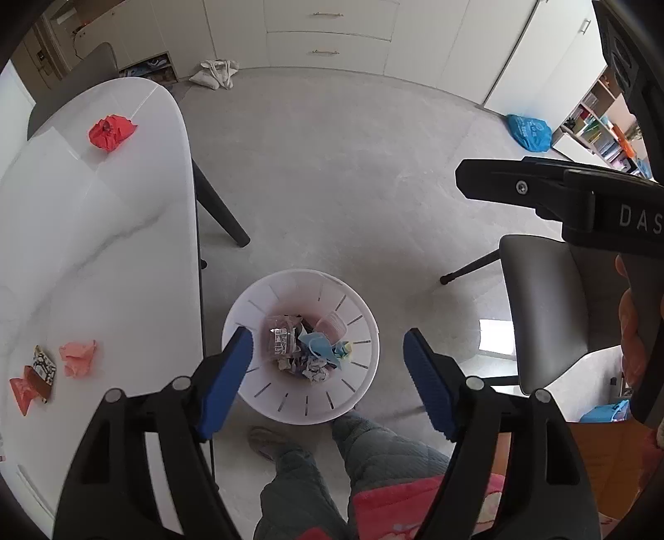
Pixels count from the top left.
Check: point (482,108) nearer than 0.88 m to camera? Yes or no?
No
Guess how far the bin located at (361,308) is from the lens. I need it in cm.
Approximately 41.1 cm
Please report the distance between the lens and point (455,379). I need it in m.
Approximately 0.076 m
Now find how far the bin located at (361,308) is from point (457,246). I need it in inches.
Approximately 32.5 in
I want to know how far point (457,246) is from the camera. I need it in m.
Approximately 1.029 m
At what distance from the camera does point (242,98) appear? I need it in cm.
Approximately 126.9 cm
